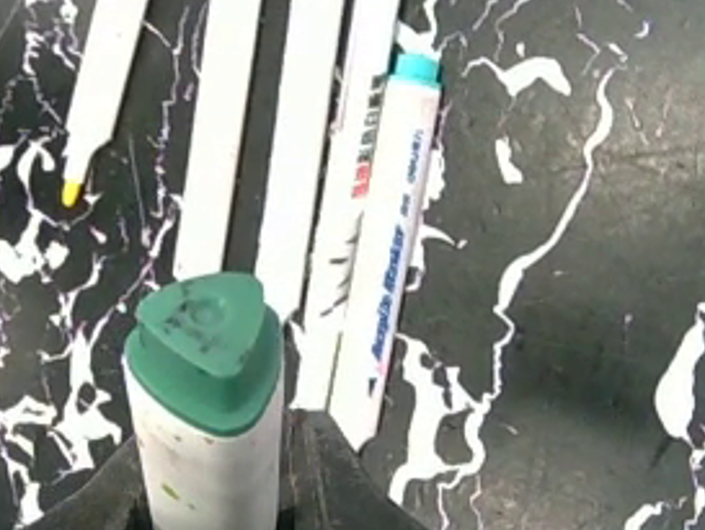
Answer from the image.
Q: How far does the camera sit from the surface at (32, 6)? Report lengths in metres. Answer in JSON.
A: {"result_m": 0.284}
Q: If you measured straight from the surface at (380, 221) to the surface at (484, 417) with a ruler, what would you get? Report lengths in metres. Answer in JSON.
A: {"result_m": 0.053}
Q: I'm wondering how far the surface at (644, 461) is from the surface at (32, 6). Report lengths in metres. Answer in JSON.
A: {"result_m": 0.202}
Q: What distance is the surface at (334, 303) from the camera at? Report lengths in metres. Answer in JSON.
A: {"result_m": 0.249}
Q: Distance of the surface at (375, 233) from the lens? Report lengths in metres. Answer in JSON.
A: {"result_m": 0.243}
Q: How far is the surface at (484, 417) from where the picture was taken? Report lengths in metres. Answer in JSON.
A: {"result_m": 0.246}
